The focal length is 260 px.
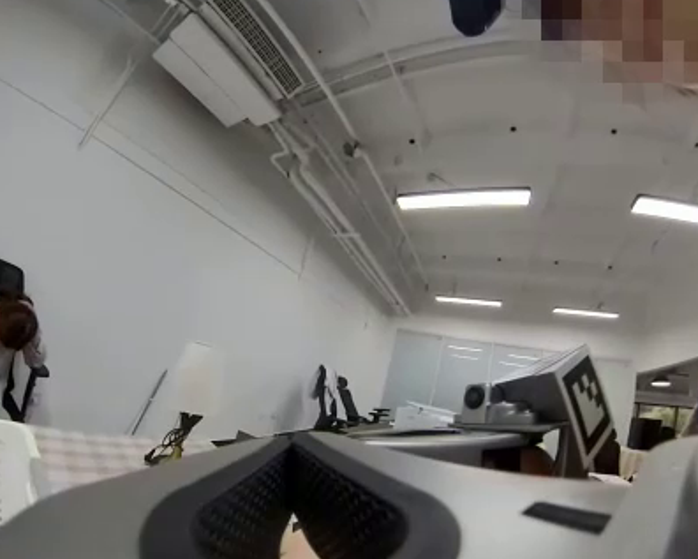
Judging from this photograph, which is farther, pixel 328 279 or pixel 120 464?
pixel 328 279

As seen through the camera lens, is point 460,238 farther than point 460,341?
No

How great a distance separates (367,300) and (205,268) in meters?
3.81

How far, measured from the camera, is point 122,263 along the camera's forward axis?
1.37 metres

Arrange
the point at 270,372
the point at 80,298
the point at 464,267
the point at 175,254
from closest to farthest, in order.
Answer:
the point at 80,298 → the point at 175,254 → the point at 270,372 → the point at 464,267

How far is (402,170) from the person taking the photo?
125.40 inches

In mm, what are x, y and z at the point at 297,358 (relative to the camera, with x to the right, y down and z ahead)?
(-643, 1024, 3275)

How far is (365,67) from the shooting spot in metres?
1.78

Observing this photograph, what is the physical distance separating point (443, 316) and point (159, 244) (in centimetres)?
569.2

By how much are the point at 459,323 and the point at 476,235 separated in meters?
2.27

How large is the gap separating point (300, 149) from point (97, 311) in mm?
2045

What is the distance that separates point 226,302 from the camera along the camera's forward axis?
87.92 inches

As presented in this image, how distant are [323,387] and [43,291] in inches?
105.47

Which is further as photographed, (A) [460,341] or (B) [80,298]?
(A) [460,341]

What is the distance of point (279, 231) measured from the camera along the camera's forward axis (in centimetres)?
290.3

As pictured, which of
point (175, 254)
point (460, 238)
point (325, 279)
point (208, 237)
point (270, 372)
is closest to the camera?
point (175, 254)

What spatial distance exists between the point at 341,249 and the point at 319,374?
206.0cm

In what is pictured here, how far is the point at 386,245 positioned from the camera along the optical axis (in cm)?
467.2

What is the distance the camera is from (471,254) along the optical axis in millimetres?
4792

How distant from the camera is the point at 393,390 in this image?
5.72 meters

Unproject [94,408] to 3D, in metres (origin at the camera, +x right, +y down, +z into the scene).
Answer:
(-1.656, 0.859, 1.125)

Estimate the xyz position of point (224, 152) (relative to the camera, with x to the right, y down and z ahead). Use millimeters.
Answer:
(-1072, -1189, 2133)

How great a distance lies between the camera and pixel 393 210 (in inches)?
117.16
